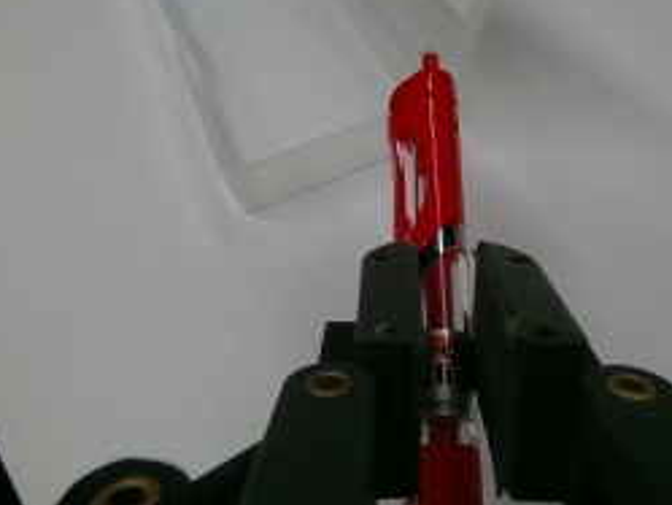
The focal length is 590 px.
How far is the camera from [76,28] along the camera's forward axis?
0.268 metres

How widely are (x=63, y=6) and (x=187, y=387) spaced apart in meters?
0.209

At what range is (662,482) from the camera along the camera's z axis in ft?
0.167

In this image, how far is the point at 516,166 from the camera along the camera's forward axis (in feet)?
0.602

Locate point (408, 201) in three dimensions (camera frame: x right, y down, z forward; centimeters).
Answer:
(1.4, -1.0, 11.3)

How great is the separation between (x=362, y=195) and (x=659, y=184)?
0.300ft

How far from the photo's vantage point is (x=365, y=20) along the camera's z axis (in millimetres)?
237

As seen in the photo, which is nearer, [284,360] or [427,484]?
[427,484]

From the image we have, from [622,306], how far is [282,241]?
100mm

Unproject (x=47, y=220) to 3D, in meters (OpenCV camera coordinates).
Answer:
(-0.097, -0.011, 0.207)

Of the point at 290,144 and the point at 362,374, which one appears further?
the point at 290,144

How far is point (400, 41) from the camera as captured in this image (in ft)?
0.742

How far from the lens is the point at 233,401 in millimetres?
159

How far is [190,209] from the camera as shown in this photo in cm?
19.8

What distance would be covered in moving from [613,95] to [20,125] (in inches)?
8.72

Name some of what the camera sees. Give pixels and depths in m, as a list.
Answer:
- red pen (427, 179): 0.109 m

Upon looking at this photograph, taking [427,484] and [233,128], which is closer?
[427,484]

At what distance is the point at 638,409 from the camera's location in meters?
0.061
